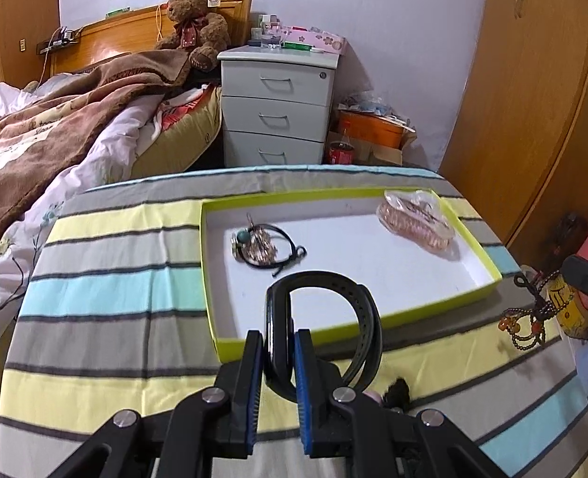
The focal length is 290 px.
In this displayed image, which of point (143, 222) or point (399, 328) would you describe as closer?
point (399, 328)

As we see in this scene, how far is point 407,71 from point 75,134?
1341 mm

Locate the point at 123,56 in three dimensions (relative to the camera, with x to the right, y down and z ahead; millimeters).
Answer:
(-635, -725, 808)

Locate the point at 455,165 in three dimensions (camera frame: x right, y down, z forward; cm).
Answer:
(74.7, -35.1, 116.3)

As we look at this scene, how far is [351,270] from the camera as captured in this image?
26.3 cm

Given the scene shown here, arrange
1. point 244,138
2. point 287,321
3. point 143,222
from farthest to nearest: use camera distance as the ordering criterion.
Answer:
point 244,138 → point 143,222 → point 287,321

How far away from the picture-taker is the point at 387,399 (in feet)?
0.55

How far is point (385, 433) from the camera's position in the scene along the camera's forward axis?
56 mm

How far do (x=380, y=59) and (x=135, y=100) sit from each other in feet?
3.44

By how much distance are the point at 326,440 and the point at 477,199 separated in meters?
1.10

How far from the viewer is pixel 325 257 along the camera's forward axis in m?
0.27

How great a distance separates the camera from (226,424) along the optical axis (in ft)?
0.20

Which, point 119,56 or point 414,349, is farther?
point 119,56

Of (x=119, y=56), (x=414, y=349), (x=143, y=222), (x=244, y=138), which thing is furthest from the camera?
(x=119, y=56)

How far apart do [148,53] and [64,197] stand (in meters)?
0.78

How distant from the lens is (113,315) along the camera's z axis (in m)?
0.20

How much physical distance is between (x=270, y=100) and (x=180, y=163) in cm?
37.4

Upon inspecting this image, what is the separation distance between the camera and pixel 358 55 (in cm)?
112.7

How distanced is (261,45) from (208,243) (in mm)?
1025

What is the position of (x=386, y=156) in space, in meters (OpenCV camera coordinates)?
(0.392, -0.353, 1.155)

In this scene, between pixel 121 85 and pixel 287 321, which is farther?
pixel 121 85

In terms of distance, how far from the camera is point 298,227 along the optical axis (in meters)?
0.30

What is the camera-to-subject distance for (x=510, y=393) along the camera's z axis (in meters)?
0.18
